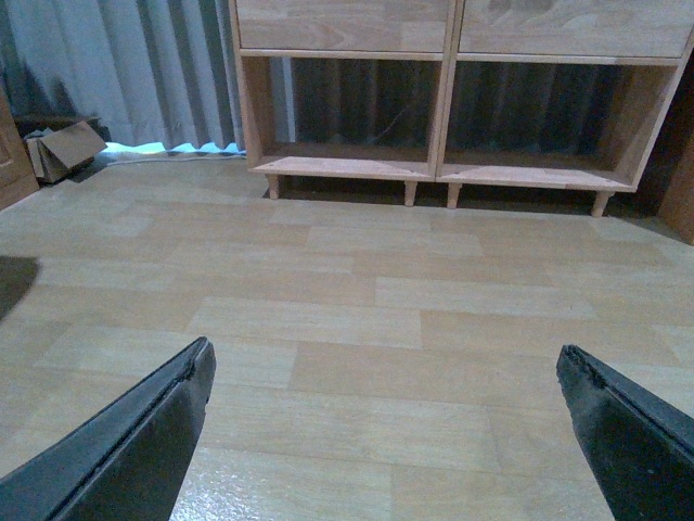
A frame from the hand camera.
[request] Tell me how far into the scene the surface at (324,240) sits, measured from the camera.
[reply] I'd say 119.7 cm.
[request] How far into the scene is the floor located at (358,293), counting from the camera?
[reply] Roughly 98.8 cm.
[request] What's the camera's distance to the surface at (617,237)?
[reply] About 125.0 cm from the camera.
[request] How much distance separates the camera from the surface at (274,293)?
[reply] 98.3 cm from the camera.
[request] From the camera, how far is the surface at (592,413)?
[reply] The depth is 8.8 cm.
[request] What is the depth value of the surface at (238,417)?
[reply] It's 69.5 cm away.
